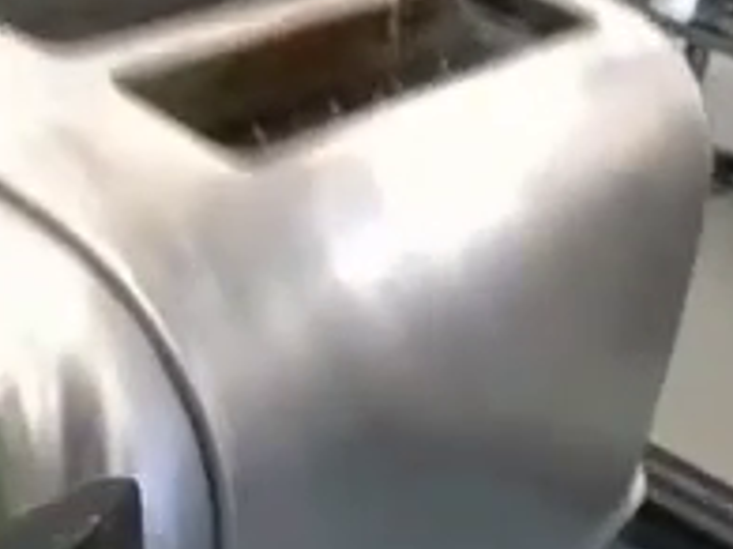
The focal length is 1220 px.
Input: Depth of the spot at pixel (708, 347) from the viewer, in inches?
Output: 83.6
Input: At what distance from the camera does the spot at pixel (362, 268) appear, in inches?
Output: 8.5
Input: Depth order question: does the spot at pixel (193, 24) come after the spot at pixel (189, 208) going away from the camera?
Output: yes
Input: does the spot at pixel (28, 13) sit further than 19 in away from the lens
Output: no
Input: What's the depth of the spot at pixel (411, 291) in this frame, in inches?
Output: 8.9
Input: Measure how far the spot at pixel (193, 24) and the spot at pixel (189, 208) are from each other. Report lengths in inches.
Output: 2.7
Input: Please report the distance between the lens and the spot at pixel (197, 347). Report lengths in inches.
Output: 7.4
